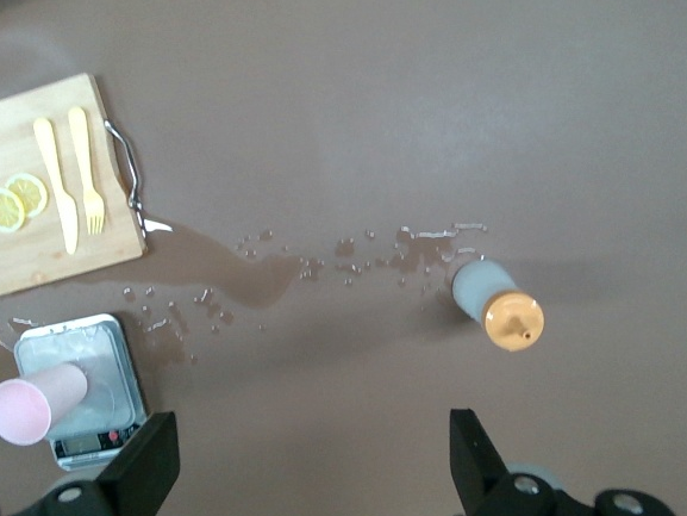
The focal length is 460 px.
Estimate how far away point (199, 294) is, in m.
0.61
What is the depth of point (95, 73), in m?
0.59
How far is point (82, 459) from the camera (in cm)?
62.9
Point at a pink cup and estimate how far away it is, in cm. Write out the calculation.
Pixel: (26, 404)
Edge pixels: (17, 379), (57, 420)
Apparent span = √((57 − 17)² + (420 − 379)²) = 57 px
Actual span ≈ 6.4 cm
Distance = focal length × actual span / apparent span = 460 × 6.4 / 57 = 51.6 cm
